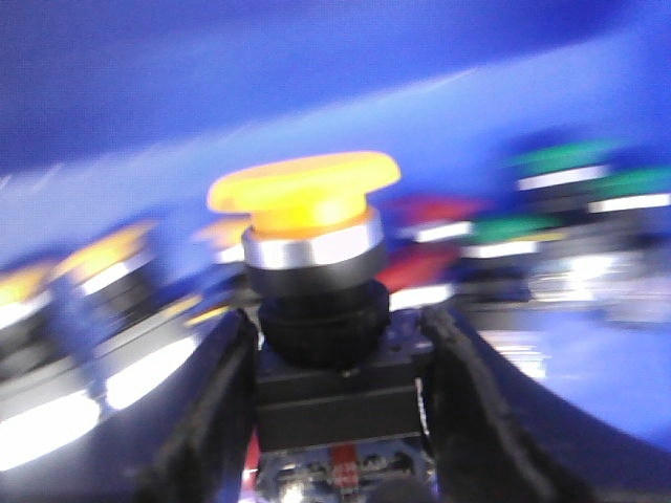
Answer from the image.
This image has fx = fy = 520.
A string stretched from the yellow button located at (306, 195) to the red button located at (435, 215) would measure 156 mm.
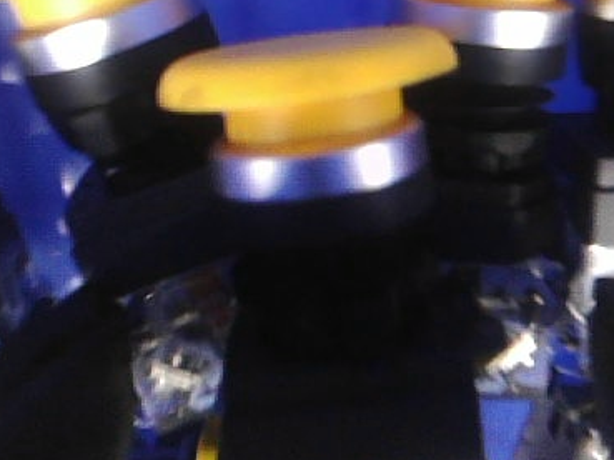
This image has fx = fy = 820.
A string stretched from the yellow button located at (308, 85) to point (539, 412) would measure 74 mm.
